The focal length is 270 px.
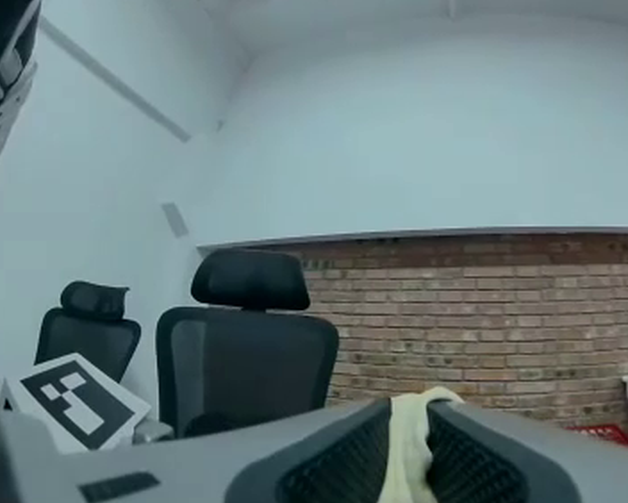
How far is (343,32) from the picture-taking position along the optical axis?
185.5cm

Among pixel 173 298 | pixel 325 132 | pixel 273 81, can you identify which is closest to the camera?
pixel 325 132

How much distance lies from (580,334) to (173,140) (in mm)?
2609

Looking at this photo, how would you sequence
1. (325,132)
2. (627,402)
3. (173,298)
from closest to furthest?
(627,402), (325,132), (173,298)

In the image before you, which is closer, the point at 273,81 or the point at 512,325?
the point at 512,325

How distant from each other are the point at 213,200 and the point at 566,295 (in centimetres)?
215.5

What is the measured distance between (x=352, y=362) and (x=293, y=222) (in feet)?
2.622

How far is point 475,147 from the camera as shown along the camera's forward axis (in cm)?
110.8

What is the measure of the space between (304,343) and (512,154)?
4.056 feet

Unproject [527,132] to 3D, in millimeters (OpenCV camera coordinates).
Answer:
(1003, -629, 988)

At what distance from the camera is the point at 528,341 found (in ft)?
2.847

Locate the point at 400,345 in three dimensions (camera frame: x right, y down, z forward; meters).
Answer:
(0.388, 0.445, 1.166)

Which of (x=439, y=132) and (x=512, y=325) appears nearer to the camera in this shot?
(x=512, y=325)

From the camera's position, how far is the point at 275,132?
5.882 feet

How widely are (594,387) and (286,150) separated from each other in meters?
2.108

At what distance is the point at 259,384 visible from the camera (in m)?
0.728

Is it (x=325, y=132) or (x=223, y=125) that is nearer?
(x=325, y=132)

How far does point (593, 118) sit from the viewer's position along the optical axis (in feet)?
2.671

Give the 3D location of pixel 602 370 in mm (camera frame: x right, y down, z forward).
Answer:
(1204, 529, 648)

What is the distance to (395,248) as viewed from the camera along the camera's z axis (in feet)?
4.293

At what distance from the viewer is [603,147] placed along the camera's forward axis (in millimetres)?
763

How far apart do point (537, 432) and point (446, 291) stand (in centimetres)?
120.9

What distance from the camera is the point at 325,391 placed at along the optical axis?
71.9cm
